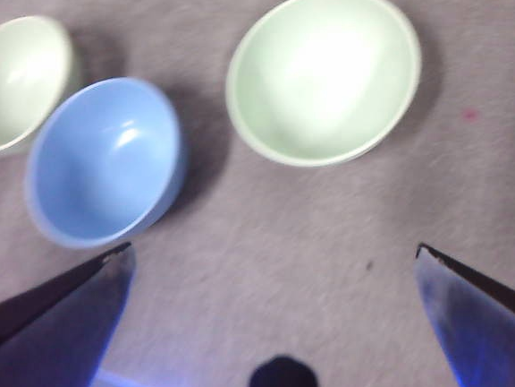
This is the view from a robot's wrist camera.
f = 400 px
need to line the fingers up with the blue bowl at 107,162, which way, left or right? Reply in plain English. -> Relative to the end effector, the blue bowl at 107,162 falls on the left.
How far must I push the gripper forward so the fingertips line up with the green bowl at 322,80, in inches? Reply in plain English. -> Along where the gripper points, the separation between its tips and the green bowl at 322,80 is 9.2 in.
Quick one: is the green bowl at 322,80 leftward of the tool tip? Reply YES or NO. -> NO
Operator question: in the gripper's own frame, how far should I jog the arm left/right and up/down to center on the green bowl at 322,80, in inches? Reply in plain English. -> The in-plane displacement from the gripper axis to the green bowl at 322,80 amounts to 1.5 in to the right and 0.9 in up.
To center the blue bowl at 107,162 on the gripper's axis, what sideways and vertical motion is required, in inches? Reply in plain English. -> Aligning the claw with the blue bowl at 107,162 in the end effector's frame takes 6.3 in to the left and 2.2 in down.
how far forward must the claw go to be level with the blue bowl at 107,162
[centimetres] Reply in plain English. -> The blue bowl at 107,162 lies ahead of the gripper tips, along the gripper axis, by 24.9 cm.
